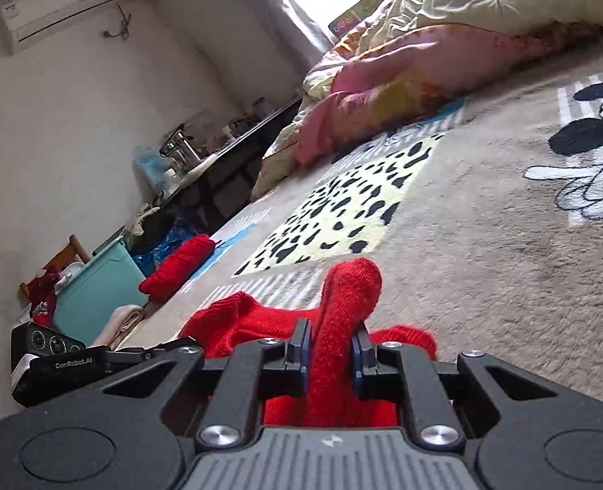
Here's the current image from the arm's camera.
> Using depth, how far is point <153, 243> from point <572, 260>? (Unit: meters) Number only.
1.62
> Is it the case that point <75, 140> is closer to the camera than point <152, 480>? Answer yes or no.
No.
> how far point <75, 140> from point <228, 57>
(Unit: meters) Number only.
1.08
